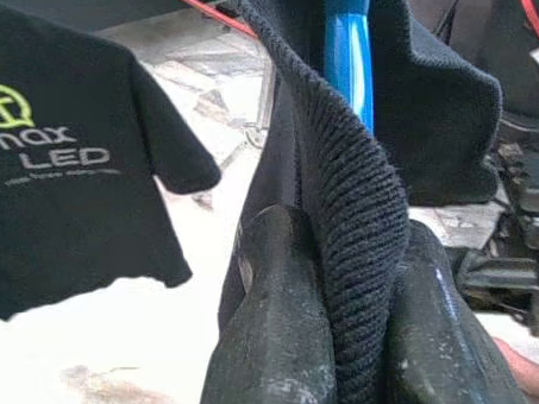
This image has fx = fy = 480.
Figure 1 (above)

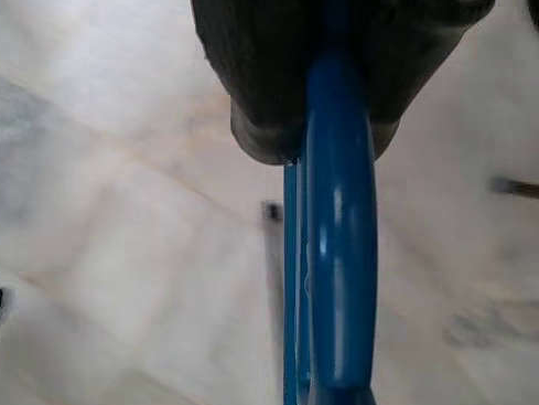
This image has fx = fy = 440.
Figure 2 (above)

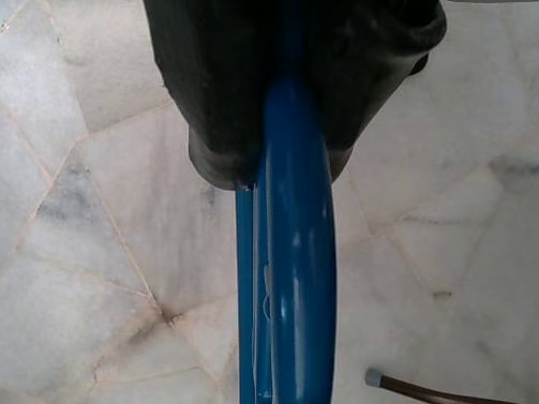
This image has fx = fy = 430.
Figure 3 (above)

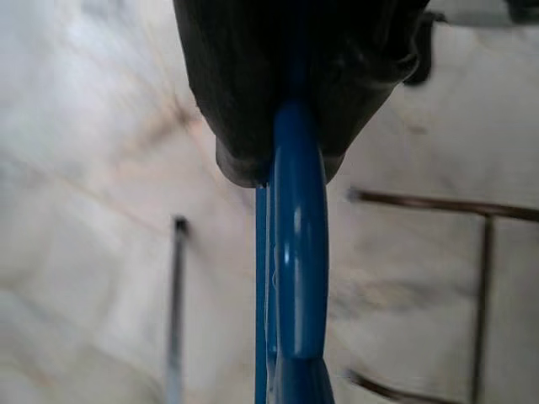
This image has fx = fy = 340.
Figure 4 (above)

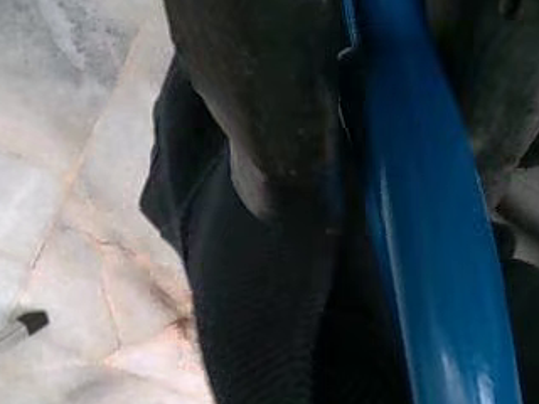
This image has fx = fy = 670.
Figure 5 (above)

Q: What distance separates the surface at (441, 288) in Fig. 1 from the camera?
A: 2.5 inches.
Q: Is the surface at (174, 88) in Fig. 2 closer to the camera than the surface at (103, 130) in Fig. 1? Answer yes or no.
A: No.
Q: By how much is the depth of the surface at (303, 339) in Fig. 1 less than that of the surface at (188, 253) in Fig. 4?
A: 23.0 inches.
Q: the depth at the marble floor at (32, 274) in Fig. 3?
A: 25.0 inches.
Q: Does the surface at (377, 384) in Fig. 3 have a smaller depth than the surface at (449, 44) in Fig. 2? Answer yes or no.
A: No.
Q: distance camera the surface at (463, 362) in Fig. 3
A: 28.4 inches.
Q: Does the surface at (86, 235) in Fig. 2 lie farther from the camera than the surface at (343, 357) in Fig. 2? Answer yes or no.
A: Yes.
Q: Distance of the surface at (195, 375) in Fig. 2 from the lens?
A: 26.6 inches.
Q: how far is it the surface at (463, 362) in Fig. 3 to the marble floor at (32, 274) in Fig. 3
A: 28.7 inches.
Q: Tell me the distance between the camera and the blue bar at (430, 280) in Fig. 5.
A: 2.5 inches.
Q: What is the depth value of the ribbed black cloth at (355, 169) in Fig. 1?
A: 2.5 inches.
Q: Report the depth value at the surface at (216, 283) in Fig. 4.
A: 25.7 inches.
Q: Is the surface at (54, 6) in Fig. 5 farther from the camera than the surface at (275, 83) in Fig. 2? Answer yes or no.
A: Yes.
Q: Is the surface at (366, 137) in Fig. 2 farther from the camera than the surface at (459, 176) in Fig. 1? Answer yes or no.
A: No.
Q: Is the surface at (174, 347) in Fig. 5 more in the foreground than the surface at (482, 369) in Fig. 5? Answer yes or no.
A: No.
